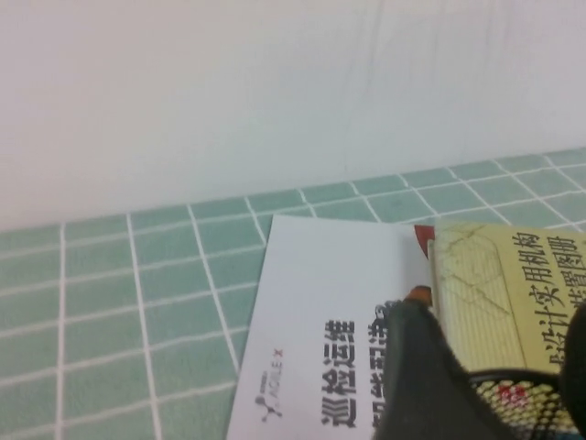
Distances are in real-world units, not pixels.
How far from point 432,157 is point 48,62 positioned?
1.069 feet

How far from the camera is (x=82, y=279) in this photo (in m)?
0.378

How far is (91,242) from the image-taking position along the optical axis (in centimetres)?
41.2

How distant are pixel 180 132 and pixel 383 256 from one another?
0.572ft

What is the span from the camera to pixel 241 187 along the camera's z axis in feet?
1.498

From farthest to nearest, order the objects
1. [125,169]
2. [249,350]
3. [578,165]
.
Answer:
[578,165] > [125,169] > [249,350]

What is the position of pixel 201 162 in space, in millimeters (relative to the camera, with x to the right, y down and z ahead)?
(-66, -50, 430)

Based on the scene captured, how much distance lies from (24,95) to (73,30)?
54 millimetres

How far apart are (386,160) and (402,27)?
0.115 metres

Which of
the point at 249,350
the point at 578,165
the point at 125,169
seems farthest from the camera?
the point at 578,165

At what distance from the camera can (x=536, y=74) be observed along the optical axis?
48.7 centimetres

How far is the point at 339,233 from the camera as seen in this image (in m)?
0.429

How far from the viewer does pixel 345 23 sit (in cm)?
40.2

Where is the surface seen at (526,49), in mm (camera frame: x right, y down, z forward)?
(201, -149, 469)

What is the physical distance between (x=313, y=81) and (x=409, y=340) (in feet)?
1.151

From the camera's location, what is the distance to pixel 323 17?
39.5 centimetres

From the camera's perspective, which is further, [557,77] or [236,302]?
[557,77]

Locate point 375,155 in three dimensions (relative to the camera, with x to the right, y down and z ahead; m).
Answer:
(0.077, -0.063, 0.482)

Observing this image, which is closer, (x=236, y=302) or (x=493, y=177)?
(x=236, y=302)

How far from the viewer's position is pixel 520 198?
487 mm

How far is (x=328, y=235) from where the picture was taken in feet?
1.398

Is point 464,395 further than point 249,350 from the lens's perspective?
No

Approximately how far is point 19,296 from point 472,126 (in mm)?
389
